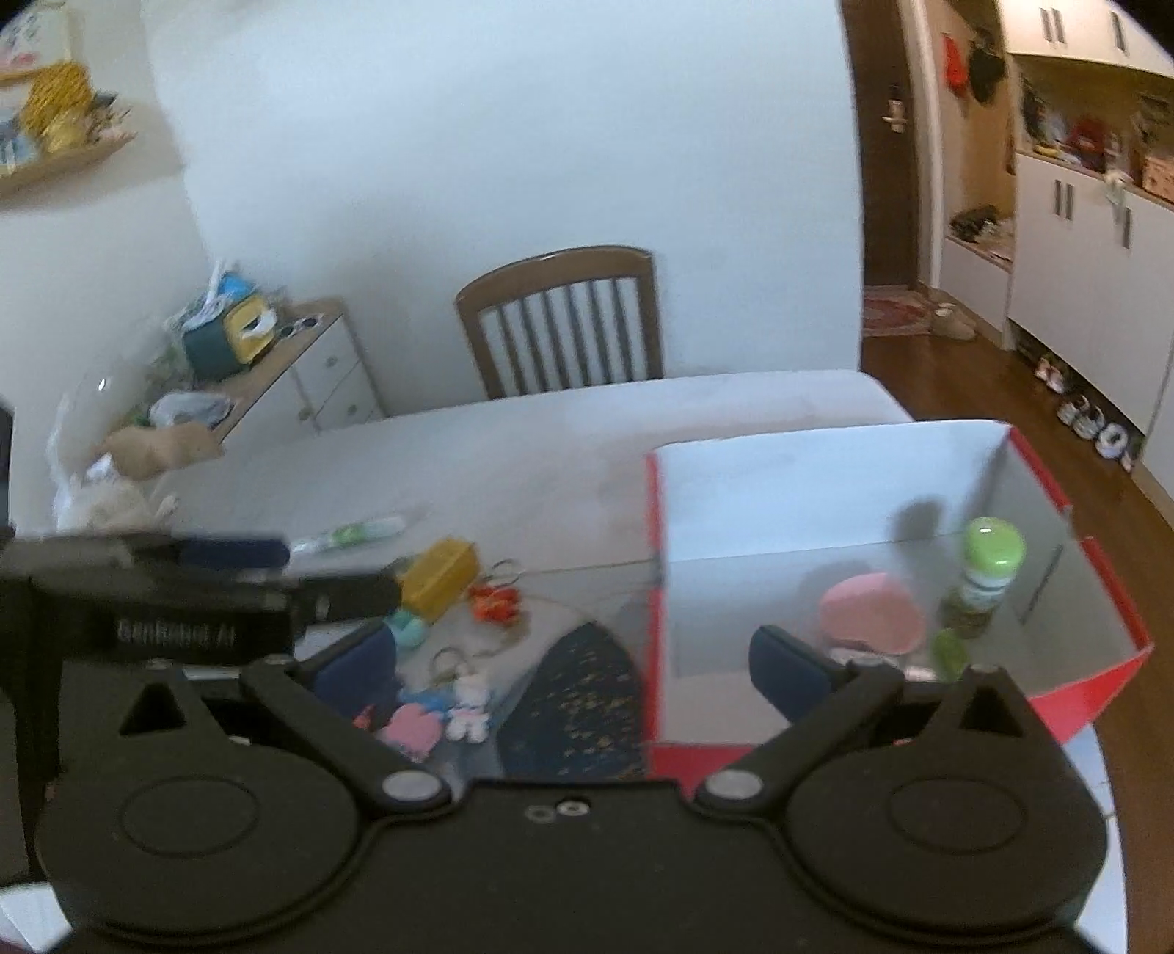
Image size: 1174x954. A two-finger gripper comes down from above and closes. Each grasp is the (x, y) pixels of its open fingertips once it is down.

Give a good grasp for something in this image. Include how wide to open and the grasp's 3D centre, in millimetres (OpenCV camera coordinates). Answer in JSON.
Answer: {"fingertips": [[481, 633], [500, 583]], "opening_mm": 51, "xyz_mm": [-66, 83, 423]}

